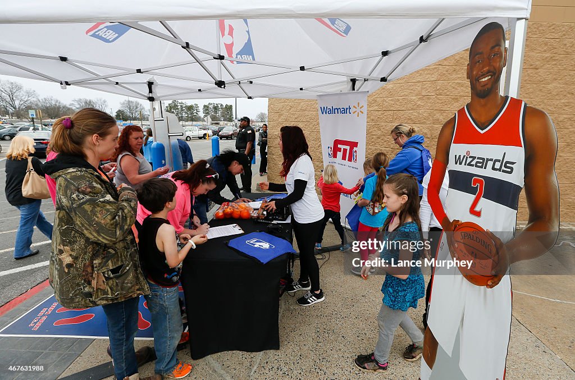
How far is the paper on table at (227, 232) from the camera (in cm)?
255.1
